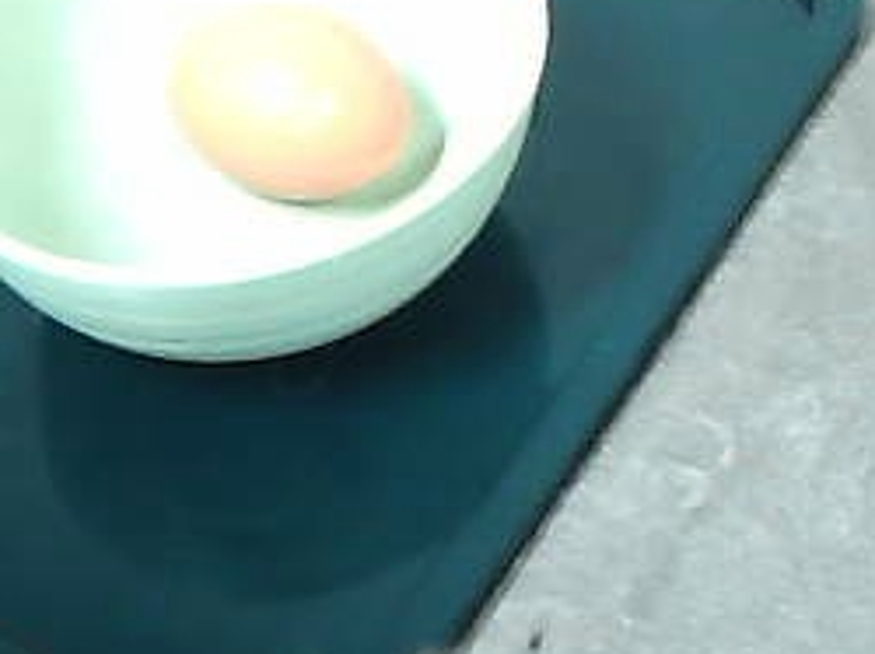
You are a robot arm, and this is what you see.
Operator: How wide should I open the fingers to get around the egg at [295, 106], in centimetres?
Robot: Side to side, the width of the egg at [295, 106] is about 5.7 cm.
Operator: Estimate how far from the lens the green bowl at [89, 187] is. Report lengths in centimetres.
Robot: Measured from the camera, the green bowl at [89, 187] is 36.1 cm away.
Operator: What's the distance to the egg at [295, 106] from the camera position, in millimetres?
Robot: The depth of the egg at [295, 106] is 343 mm.
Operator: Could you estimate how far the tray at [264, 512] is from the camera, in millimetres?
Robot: From the lens, the tray at [264, 512] is about 321 mm away.
